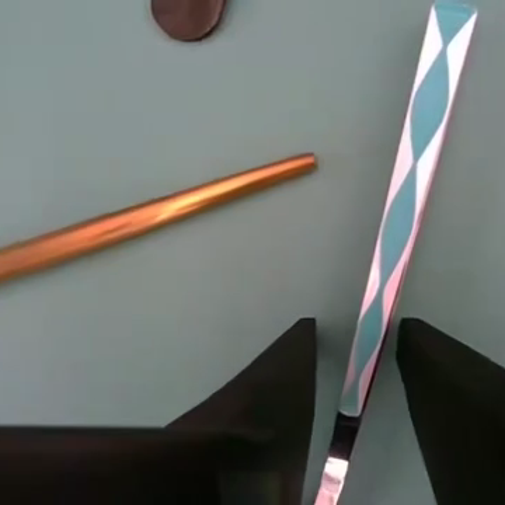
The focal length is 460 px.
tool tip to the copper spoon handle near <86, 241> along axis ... 0.6 cm
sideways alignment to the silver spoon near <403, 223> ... 0.9 cm to the right
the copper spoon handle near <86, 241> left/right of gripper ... left
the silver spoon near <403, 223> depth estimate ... 10.2 cm
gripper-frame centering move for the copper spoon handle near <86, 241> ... 6.5 cm to the left, 2.2 cm up
